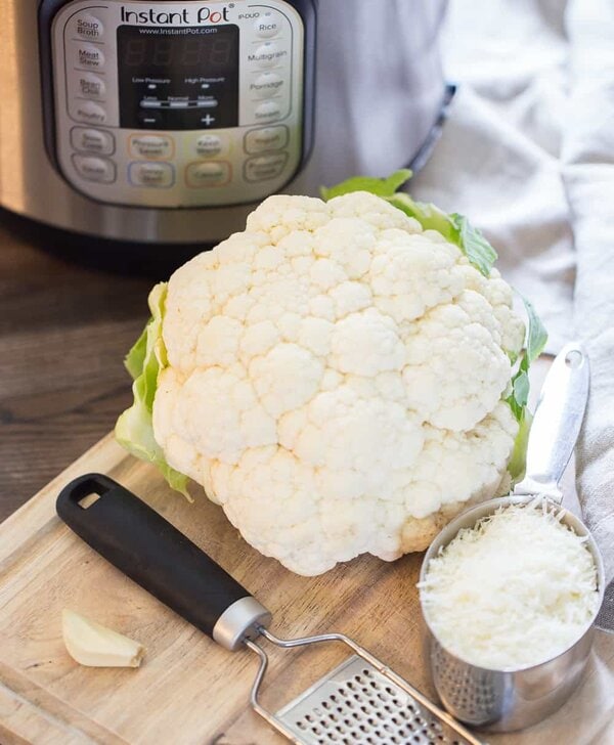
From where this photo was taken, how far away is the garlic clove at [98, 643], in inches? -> I'd estimate 27.3 in.
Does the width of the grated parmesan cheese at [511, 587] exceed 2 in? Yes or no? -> Yes
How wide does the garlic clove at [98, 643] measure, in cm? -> 1.7 cm, roughly.
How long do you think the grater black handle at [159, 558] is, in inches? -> That's around 4.1 in.
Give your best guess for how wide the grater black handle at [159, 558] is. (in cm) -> It's about 2.8 cm across.
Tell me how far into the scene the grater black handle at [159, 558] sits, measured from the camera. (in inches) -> It's 28.2 in away.
